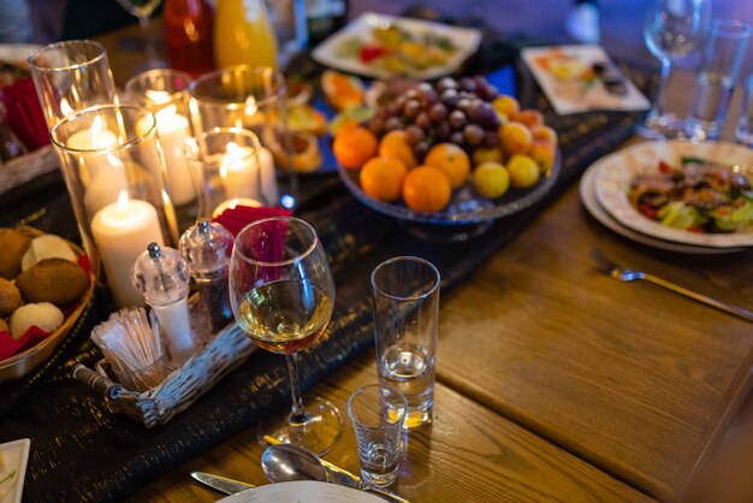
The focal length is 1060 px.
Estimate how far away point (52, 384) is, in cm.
101.6
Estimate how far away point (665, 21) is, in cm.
139.3
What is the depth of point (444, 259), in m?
1.169
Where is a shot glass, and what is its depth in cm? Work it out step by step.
Position in the image: (407, 331)
Edge pixels: (402, 256), (414, 425)
Size in the image = √((414 - 402)² + (425 - 256)²) = 169 px
Actual size ≈ 15.5 cm
Depth = focal length × actual size / size in the image = 1060 × 15.5 / 169 = 97.2 cm
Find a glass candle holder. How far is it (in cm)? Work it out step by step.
Position in the image: (117, 189)
Edge pixels: (102, 105), (136, 305)
Size in the image = √((136 - 102)² + (305 - 105)²) = 203 px
Actual size ≈ 20.3 cm
Depth = focal length × actual size / size in the image = 1060 × 20.3 / 203 = 106.0 cm
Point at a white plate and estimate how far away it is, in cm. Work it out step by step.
Position in the image: (408, 24)
Edge pixels: (312, 52), (480, 41)
Size in the image = √((480 - 312)² + (52 - 41)²) = 168 px
Actual size ≈ 26.0 cm
Depth = focal length × actual size / size in the image = 1060 × 26.0 / 168 = 164.0 cm
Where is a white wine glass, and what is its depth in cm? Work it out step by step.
Position in the image: (285, 315)
Edge pixels: (271, 219), (314, 453)
Size in the image = √((314 - 271)² + (453 - 219)²) = 238 px
Actual size ≈ 20.3 cm
Depth = focal length × actual size / size in the image = 1060 × 20.3 / 238 = 90.4 cm
